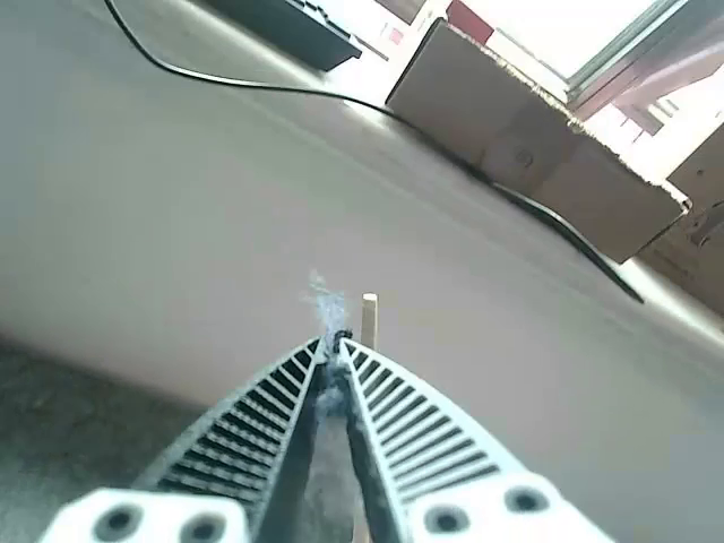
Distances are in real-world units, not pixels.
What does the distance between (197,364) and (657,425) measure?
397 mm

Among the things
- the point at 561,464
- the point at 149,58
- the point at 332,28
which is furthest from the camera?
the point at 561,464

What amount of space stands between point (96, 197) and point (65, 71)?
7.5cm

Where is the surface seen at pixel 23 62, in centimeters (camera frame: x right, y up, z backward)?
(-18.3, 11.2, -27.4)

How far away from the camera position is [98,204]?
1.056 ft

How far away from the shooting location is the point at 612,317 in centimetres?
36.0

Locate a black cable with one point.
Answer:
(284,89)

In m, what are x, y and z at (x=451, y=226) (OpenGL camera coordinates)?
(0.056, 0.028, -0.318)

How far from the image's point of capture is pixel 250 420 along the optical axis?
101mm

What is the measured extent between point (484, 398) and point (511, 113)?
0.806 feet

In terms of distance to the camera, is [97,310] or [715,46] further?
[715,46]

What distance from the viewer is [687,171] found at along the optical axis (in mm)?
378

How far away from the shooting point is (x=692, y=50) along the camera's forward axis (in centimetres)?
58.3

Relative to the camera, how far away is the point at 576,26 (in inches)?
24.51

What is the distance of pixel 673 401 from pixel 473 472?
433 millimetres

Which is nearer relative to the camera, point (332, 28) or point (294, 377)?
point (294, 377)

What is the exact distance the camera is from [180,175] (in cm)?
31.3

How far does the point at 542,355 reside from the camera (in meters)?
0.402
